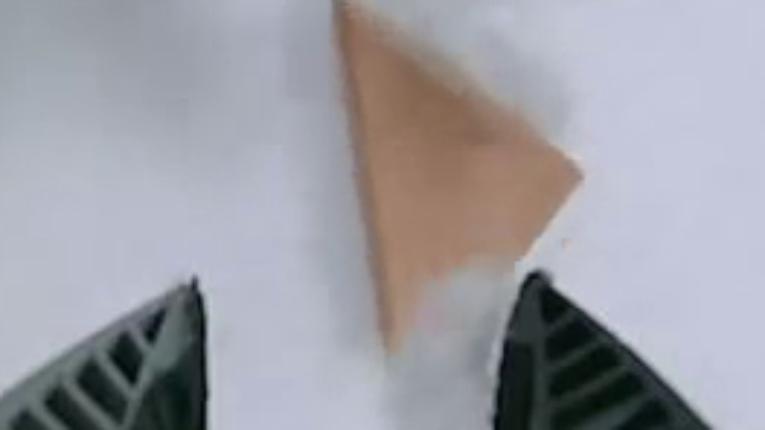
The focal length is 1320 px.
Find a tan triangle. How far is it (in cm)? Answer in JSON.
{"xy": [443, 164], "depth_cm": 14.0}
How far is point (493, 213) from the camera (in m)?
0.143
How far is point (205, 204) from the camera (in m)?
0.141
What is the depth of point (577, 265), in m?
0.146
